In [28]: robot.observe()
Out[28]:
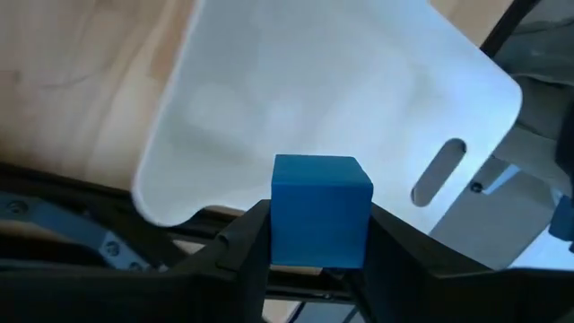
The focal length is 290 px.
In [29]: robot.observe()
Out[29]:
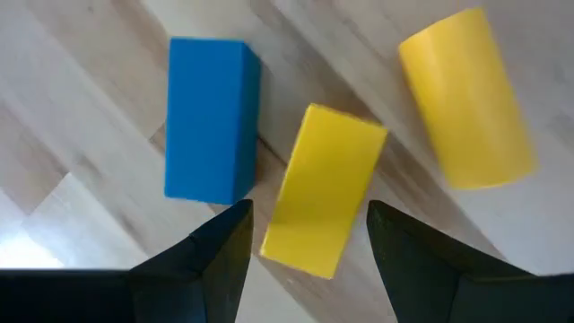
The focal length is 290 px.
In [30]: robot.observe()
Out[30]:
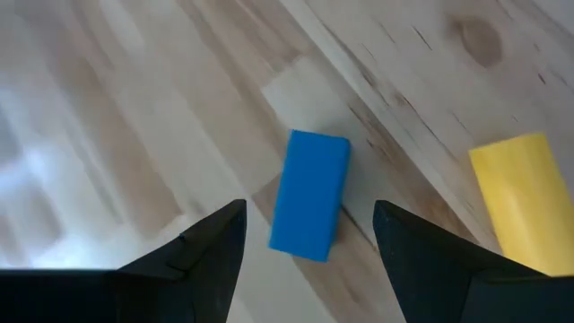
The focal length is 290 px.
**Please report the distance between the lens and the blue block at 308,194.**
13.9 centimetres

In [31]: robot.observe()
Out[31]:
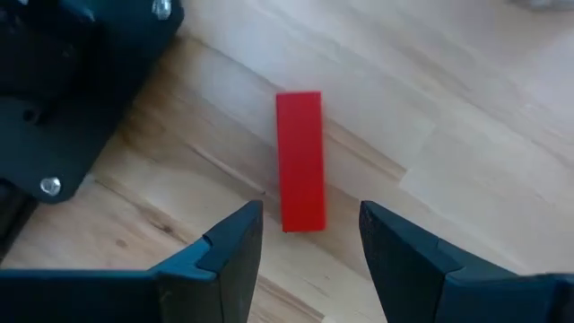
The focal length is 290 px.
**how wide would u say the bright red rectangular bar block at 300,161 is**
2.5 centimetres

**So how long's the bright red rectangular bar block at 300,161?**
7.6 centimetres

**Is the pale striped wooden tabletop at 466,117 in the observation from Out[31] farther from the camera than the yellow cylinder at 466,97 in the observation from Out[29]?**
yes

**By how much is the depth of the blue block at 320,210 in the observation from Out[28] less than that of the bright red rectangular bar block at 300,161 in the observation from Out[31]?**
6.7 centimetres

